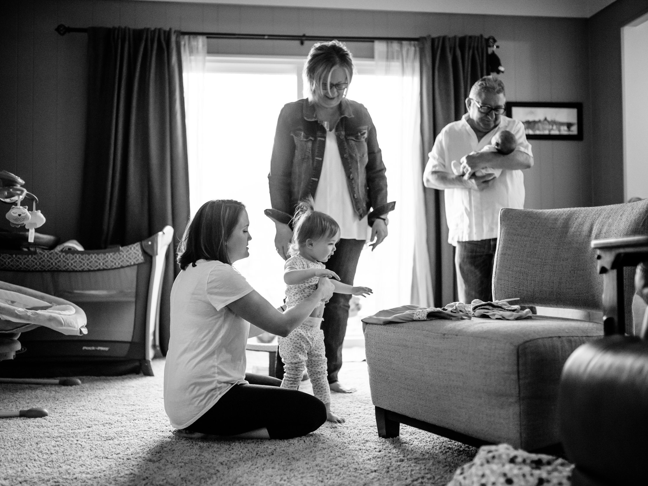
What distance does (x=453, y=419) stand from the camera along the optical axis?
1.46 meters

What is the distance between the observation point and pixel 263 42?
4.02 m

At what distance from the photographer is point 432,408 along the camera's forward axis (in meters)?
1.53

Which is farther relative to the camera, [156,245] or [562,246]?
[156,245]

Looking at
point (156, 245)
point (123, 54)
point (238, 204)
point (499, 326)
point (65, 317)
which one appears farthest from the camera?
point (123, 54)

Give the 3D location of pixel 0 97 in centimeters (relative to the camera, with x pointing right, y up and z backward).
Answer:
(-205, 92, -381)

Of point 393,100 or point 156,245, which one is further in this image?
point 393,100

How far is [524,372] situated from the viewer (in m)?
1.31

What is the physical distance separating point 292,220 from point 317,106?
472 millimetres

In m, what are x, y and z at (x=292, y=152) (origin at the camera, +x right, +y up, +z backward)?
(-0.12, 0.36, -2.42)

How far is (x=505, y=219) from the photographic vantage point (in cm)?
215

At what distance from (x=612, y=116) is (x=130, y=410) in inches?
139

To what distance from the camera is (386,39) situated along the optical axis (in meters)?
4.05

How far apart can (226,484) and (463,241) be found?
1.64 m

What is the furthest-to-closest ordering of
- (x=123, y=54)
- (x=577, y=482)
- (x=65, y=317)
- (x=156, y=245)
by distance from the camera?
(x=123, y=54)
(x=156, y=245)
(x=65, y=317)
(x=577, y=482)

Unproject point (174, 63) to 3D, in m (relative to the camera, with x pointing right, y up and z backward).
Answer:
(-0.94, 1.14, -3.81)

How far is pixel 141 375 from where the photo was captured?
2.95 meters

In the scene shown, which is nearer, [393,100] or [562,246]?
[562,246]

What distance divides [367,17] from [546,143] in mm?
1506

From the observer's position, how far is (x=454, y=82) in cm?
403

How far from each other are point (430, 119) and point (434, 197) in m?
0.51

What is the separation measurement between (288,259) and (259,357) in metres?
1.69

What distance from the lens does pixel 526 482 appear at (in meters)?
1.05
